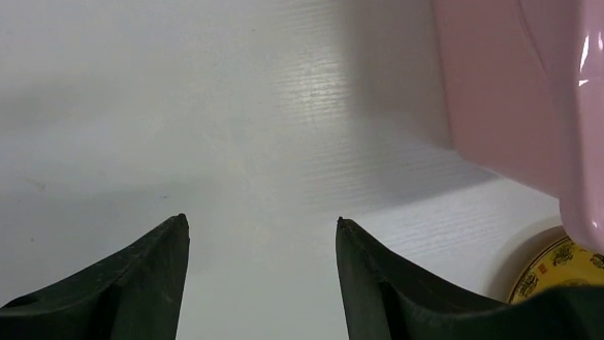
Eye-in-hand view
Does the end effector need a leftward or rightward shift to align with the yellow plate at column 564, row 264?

right

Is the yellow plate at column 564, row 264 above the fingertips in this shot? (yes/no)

no

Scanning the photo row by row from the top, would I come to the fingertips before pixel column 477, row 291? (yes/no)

yes

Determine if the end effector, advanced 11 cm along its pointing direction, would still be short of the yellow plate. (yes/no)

no

